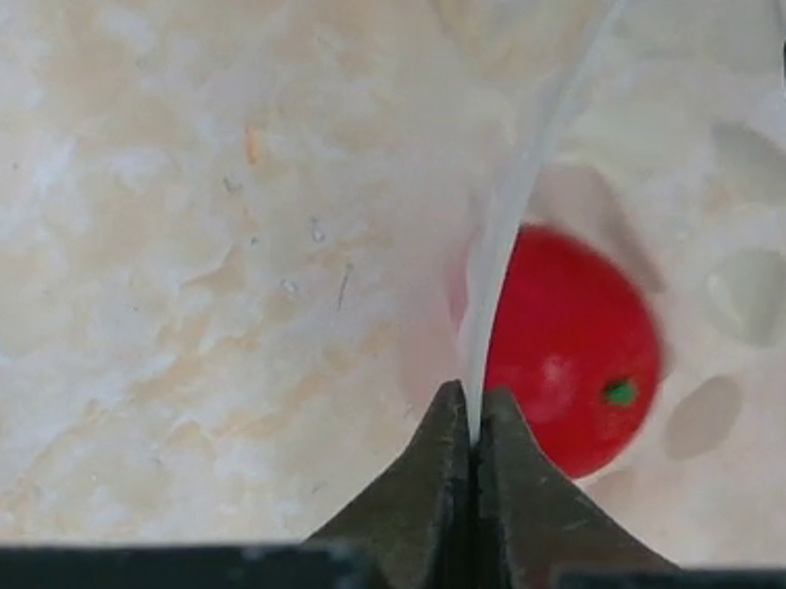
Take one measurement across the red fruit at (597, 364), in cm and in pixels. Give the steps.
True size ~ 5.2 cm
Endpoints: (494, 332), (657, 383)
Apparent size = sqrt((657 - 494)**2 + (383 - 332)**2) = 171 px
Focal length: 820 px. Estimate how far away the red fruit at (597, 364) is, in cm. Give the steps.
Distance from the camera = focal length * true size / apparent size = 820 * 5.2 / 171 = 24.9 cm
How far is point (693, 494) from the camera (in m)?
0.34
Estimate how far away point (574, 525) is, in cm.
8.5
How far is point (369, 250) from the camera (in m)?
0.33
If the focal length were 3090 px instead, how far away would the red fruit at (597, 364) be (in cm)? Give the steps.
Distance from the camera = focal length * true size / apparent size = 3090 * 5.2 / 171 = 94.0 cm
